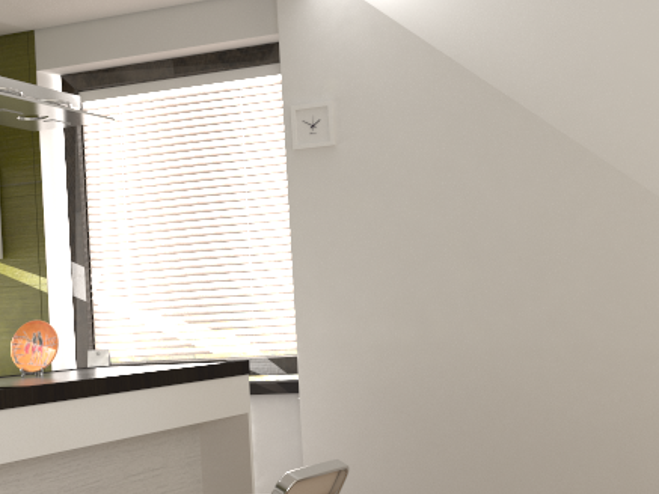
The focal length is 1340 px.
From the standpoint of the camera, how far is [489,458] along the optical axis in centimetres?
517

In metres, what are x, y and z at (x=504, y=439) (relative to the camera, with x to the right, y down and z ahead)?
(0.66, 0.73, 5.15)

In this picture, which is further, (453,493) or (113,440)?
(453,493)

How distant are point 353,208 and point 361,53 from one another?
62 cm

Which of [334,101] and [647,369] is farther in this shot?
[334,101]

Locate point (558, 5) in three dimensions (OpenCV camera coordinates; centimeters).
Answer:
(85, -90, 513)

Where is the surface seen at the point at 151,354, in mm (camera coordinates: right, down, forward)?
(-809, 490, 6028)

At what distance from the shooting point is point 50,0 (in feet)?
18.2

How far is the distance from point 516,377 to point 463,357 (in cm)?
22

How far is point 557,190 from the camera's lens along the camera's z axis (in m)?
5.11

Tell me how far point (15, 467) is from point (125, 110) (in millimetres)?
2605

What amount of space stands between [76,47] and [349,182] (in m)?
1.51

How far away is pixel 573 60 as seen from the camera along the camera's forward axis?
5105 millimetres

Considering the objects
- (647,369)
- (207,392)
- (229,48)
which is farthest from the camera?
(229,48)

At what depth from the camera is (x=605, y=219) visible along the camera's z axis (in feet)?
16.6

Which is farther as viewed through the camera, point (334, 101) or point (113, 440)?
point (334, 101)

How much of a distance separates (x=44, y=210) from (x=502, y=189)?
2.14m

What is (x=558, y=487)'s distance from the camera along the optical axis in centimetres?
508

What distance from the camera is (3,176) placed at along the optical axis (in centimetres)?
611

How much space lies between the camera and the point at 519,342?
514 cm

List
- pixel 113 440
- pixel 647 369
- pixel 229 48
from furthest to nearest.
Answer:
pixel 229 48 → pixel 647 369 → pixel 113 440

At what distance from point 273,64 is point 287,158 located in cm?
56

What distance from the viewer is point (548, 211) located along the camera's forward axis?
202 inches
